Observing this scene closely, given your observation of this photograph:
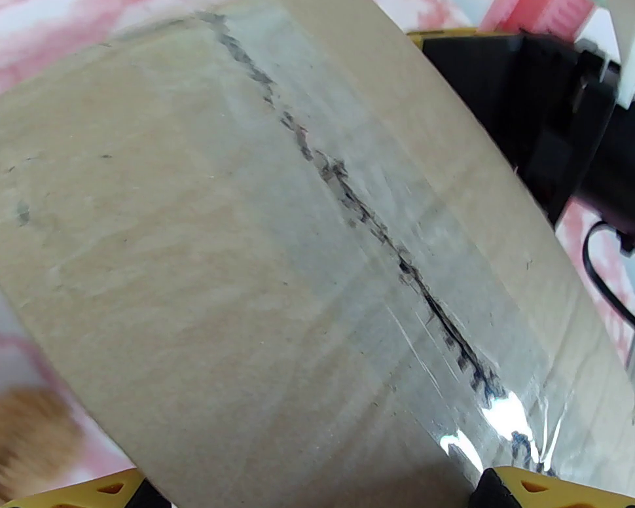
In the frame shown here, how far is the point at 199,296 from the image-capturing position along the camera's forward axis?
73 mm

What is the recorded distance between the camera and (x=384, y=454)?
0.081 m

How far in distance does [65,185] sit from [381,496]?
8.4cm

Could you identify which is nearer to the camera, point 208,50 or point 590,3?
point 208,50

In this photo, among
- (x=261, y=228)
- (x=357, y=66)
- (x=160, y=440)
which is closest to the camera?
(x=160, y=440)

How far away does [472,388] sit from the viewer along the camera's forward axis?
0.317 ft

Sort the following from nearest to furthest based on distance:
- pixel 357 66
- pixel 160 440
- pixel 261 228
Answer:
pixel 160 440, pixel 261 228, pixel 357 66

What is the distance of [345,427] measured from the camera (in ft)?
0.259

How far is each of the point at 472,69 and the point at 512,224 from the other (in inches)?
2.29

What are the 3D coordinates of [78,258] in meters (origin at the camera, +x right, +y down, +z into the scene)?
(-0.039, 0.000, 0.064)

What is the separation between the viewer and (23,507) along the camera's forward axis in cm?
5.9

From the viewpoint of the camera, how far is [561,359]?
117 millimetres

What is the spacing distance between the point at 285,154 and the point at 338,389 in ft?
0.160

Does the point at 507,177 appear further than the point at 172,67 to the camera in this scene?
Yes

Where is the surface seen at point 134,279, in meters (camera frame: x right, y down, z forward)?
(-0.030, 0.004, 0.068)

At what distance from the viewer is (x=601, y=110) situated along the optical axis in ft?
0.336

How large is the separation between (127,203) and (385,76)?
80 millimetres

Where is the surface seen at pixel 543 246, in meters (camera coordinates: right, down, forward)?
(0.072, -0.003, 0.128)

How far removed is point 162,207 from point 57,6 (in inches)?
11.84

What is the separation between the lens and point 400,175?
0.347 ft

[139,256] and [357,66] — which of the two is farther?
[357,66]

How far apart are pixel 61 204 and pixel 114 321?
2.2 centimetres

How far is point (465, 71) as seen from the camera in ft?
0.459
